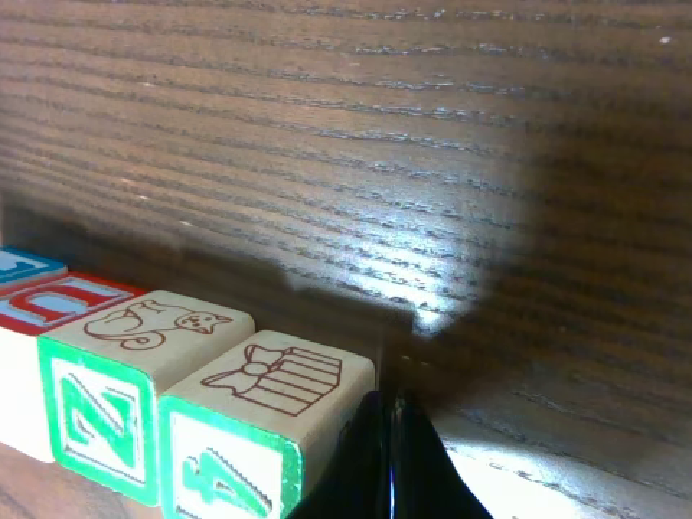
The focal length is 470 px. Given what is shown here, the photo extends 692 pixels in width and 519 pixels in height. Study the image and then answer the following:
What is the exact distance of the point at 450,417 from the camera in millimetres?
94

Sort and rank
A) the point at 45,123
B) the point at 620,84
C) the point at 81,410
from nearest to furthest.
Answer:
the point at 620,84 → the point at 81,410 → the point at 45,123

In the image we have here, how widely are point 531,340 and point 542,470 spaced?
27 mm

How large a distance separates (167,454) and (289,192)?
54 mm

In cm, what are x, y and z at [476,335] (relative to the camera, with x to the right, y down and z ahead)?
(2.5, 1.4, 8.7)

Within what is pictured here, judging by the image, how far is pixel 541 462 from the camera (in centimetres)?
8.8

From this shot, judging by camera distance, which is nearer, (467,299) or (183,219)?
(467,299)

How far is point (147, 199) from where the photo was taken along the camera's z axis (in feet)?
0.378

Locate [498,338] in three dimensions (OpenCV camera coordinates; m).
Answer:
(0.029, 0.015, 0.086)

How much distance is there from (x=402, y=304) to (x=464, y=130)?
3.5 centimetres

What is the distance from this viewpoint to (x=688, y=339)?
0.072 meters

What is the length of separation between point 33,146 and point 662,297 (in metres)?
0.149

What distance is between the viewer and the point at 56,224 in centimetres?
13.2

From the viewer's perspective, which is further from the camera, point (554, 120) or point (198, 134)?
point (198, 134)

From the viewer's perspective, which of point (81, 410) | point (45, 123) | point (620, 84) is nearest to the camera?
point (620, 84)

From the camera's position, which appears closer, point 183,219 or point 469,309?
point 469,309

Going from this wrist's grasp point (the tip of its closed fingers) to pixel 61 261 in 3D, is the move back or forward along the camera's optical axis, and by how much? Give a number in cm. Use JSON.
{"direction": "forward", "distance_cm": 4.0}

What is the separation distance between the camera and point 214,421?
0.259 ft

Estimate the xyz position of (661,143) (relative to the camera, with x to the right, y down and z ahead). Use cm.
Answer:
(4.8, -1.8, 6.7)

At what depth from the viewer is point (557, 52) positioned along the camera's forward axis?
0.231 feet

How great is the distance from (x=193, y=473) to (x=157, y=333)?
0.029 meters

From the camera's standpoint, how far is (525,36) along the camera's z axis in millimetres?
72

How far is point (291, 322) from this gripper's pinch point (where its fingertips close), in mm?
30

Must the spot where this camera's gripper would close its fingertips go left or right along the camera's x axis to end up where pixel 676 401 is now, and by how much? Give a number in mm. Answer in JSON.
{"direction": "right", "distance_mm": 49}

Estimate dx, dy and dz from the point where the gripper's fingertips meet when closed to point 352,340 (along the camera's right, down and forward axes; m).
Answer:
(-0.006, -0.017, 0.005)

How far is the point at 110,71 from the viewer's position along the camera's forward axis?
11.1cm

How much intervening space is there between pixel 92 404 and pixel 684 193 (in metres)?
0.109
